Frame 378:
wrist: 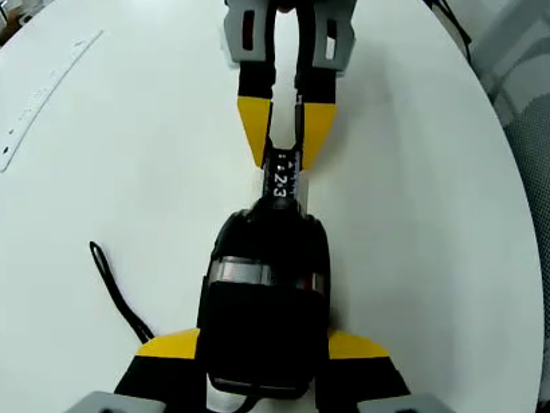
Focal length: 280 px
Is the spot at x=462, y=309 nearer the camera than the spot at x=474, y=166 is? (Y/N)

Y

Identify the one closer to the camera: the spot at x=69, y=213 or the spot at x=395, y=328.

spot at x=395, y=328

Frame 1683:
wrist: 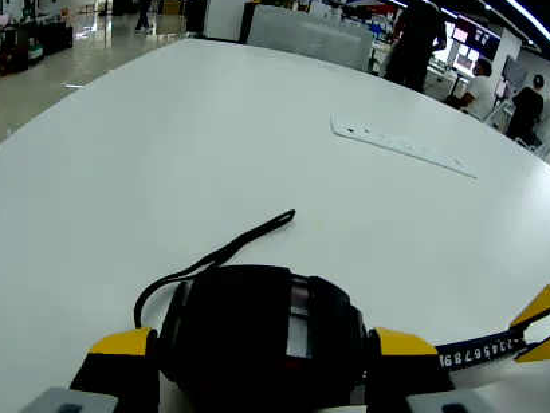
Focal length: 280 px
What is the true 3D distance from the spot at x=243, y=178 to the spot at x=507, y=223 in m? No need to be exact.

0.42

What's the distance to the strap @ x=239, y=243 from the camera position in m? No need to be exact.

0.22

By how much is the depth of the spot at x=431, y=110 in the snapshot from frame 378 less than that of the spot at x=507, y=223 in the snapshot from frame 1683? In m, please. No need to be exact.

0.10

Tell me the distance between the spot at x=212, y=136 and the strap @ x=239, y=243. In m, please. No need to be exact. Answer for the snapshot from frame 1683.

0.18

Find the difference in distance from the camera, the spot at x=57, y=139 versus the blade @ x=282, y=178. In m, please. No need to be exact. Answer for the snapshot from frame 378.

0.06

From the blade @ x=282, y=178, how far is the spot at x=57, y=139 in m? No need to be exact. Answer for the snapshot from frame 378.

0.27

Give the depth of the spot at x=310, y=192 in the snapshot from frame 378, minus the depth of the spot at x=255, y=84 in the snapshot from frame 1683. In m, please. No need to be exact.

-0.33

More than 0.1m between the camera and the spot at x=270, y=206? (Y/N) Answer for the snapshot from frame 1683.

Y

